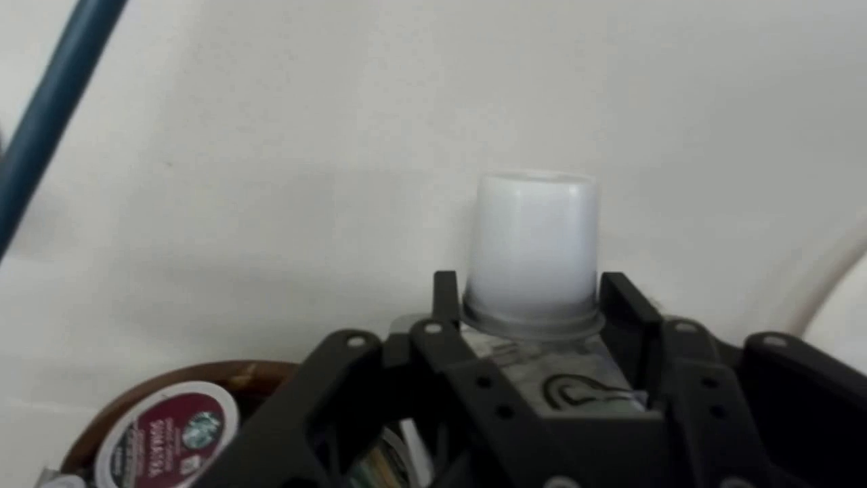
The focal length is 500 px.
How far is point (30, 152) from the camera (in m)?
0.118
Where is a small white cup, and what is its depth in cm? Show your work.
Location: (531, 282)
Endpoints: (471, 256), (596, 256)
Span in pixels = 596 - 471 = 125 px
Real span ≈ 3.9 cm
Distance = focal length * real span / span in pixels = 500 * 3.9 / 125 = 15.6 cm
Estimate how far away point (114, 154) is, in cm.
19.5
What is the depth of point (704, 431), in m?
0.081
